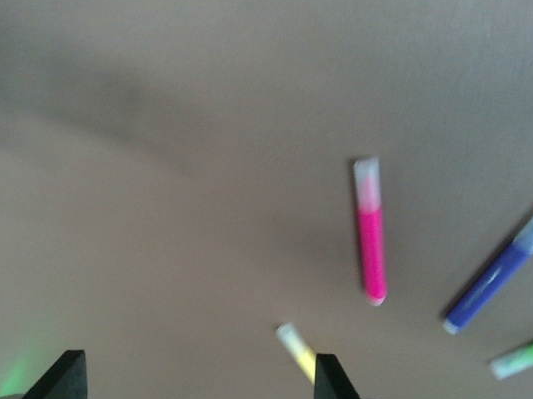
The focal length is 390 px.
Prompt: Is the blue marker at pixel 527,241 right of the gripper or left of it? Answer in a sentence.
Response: For the blue marker at pixel 527,241, it's right.

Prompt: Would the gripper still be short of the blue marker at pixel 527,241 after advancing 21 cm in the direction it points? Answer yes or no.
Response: no

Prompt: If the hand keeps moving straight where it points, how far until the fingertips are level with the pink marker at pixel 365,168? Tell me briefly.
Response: 10.5 cm ahead.

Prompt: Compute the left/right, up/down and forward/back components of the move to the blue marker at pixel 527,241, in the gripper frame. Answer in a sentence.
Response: Move 22.8 cm right, 4.4 cm up and 11.7 cm forward.

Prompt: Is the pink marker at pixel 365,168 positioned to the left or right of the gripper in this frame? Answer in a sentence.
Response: It's right for the pink marker at pixel 365,168.

